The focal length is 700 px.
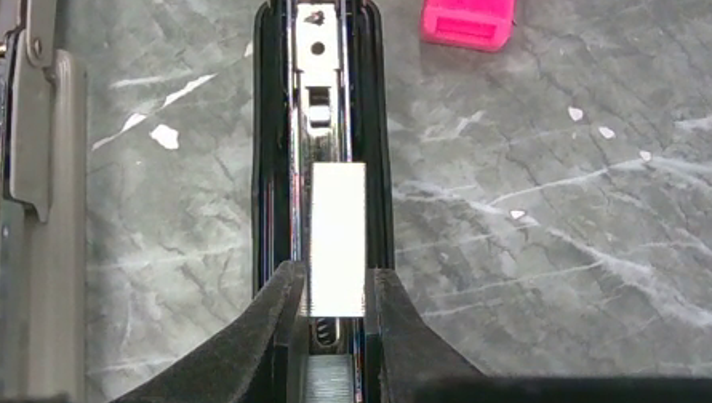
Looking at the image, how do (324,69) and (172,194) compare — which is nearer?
(324,69)

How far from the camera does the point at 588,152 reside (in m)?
0.204

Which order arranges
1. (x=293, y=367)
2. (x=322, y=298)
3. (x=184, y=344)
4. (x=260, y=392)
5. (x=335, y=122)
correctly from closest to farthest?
(x=260, y=392) < (x=293, y=367) < (x=322, y=298) < (x=335, y=122) < (x=184, y=344)

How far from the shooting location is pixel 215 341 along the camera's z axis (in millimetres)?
102

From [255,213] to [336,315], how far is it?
58 mm

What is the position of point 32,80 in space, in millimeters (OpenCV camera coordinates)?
(-87, -32, 187)

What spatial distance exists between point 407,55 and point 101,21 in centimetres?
9.3

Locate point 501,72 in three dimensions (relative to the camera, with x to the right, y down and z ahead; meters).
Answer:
(0.044, -0.039, 0.208)

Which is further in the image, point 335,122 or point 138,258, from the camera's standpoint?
point 138,258

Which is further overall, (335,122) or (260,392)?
(335,122)

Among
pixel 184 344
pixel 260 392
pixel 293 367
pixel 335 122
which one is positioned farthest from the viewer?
pixel 184 344

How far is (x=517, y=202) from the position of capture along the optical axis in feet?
0.663

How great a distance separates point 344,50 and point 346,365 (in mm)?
80

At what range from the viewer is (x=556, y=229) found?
20.1cm

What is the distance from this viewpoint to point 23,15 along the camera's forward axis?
18.7 cm

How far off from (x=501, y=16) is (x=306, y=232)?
0.276ft

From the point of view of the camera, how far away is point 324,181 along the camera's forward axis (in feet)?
0.513

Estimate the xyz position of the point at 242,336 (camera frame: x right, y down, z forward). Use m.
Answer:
(-0.017, 0.020, 0.103)

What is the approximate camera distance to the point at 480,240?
0.659 ft

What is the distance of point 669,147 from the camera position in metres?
0.204

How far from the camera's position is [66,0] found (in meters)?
0.211

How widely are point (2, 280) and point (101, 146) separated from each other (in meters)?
0.049

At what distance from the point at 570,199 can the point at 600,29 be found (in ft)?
0.175
